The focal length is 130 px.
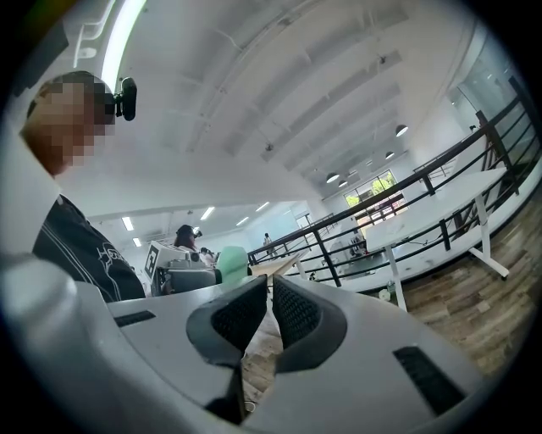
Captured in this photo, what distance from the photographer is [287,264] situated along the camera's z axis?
1.677 meters

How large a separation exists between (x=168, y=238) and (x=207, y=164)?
19.116 ft

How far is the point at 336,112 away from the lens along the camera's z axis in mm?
3328

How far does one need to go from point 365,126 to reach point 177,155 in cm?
669.1

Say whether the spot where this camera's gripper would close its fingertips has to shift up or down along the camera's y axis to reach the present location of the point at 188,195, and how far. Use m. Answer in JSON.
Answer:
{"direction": "up", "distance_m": 0.424}

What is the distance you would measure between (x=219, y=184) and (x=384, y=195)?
307.7cm

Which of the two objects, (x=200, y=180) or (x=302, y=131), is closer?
(x=200, y=180)

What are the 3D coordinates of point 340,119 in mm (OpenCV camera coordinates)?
(2526, -3411, 3694)

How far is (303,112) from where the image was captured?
3104 millimetres

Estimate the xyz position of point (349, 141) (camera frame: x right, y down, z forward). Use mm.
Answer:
(3558, -3281, 4860)

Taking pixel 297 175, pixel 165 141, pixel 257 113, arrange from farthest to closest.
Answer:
pixel 297 175, pixel 257 113, pixel 165 141

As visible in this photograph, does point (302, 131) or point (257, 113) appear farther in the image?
point (302, 131)

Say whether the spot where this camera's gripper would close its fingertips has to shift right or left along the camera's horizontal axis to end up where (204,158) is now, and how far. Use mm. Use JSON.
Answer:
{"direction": "left", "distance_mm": 1594}

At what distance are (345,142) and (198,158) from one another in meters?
5.892

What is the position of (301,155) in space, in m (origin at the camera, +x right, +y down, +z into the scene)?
(1.320, -2.512, 5.149)

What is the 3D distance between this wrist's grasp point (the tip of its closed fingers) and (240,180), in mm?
3567

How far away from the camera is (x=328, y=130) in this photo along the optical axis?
4.111 m

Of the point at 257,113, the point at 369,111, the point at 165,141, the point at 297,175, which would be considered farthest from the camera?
the point at 297,175

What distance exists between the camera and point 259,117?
104.14 inches

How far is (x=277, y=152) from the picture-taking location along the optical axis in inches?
169.89

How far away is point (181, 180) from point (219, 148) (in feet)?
4.626

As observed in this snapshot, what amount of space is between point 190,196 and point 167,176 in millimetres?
597

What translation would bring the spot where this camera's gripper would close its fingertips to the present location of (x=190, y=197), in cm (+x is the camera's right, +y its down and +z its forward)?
(-159.9, -39.2, 220.7)

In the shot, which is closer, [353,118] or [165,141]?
[165,141]

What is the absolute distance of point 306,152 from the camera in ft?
16.430

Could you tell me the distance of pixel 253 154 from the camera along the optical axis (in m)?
4.070

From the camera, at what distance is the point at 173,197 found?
2043 millimetres
